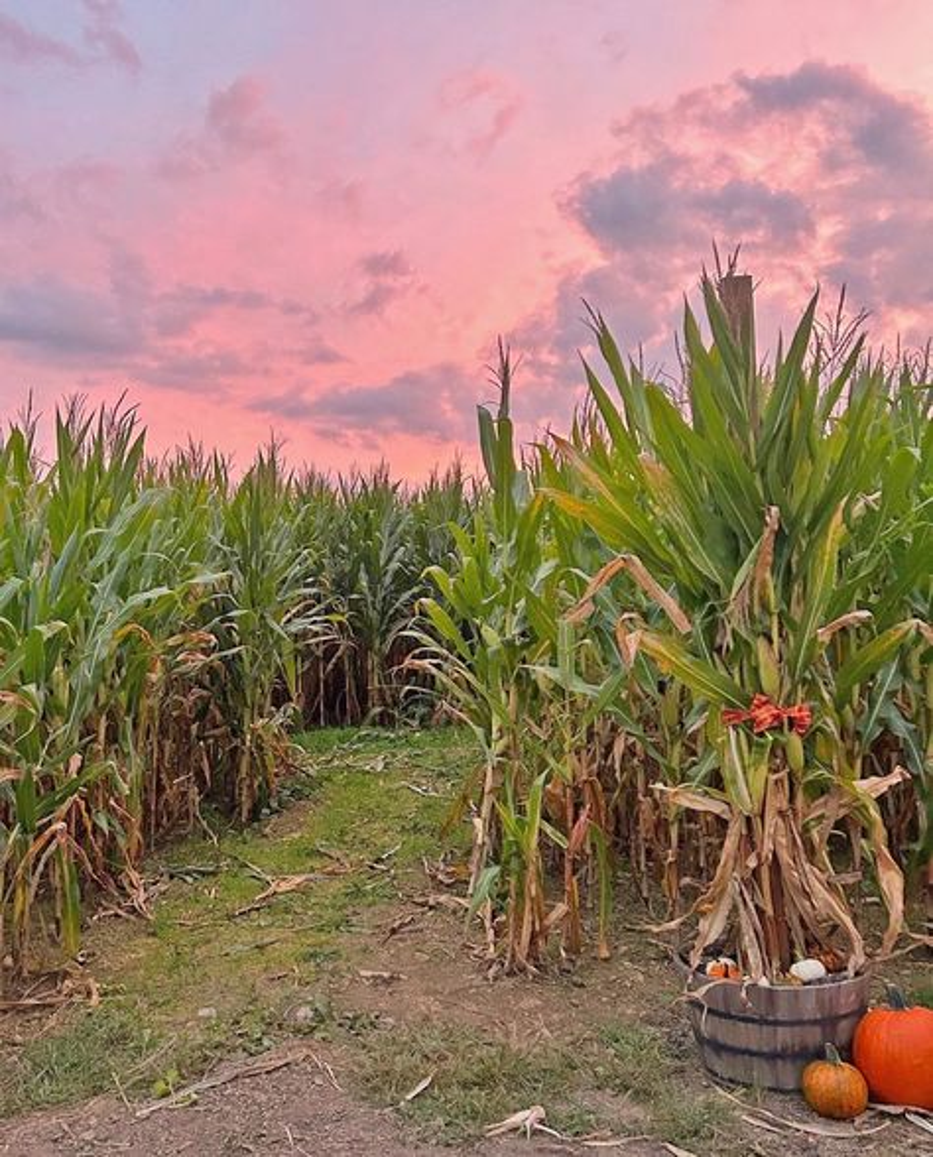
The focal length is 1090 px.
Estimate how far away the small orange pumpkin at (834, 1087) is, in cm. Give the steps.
Edge pixels: (807, 1064), (861, 1115)
Physical size: about 19.4 cm
Size in the image = sqrt((861 - 807)^2 + (1115 - 1064)^2) = 74 px
Depth = focal length * physical size / size in the image = 1090 * 19.4 / 74 = 285.8 cm
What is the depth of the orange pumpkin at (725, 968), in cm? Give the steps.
Edge pixels: (705, 969), (740, 970)
Physical size: about 9.9 cm
Size in the image = sqrt((740 - 705)^2 + (970 - 969)^2) = 35 px
Depth = focal length * physical size / size in the image = 1090 * 9.9 / 35 = 308.3 cm
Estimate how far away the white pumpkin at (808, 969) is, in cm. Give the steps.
Edge pixels: (789, 975), (826, 967)
Physical size: about 10.3 cm
Size in the image = sqrt((826 - 789)^2 + (975 - 967)^2) = 38 px
Depth = focal length * physical size / size in the image = 1090 * 10.3 / 38 = 295.4 cm
